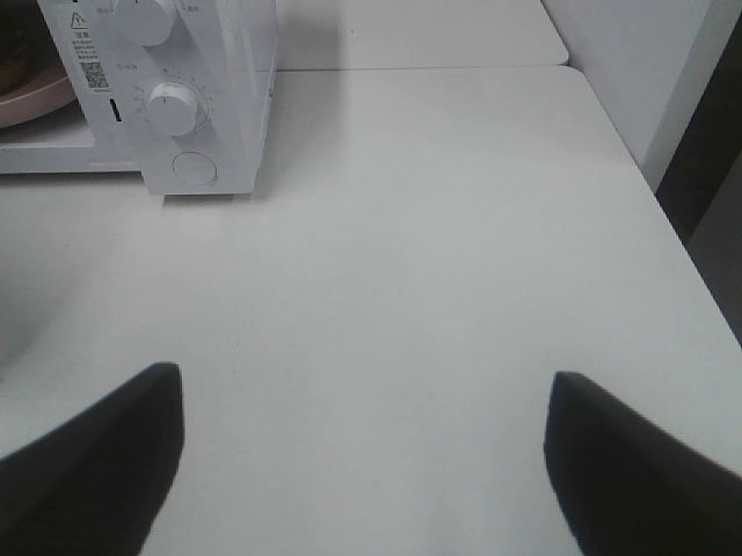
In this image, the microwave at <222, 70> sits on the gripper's left.
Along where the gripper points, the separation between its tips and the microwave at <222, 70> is 35.5 centimeters.
